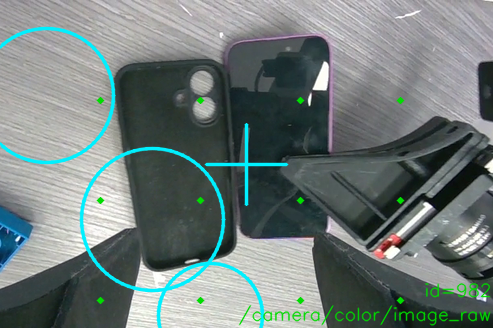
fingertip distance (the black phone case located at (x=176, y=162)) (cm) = 12
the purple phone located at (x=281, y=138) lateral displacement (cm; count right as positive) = 4
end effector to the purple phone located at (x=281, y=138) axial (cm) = 12
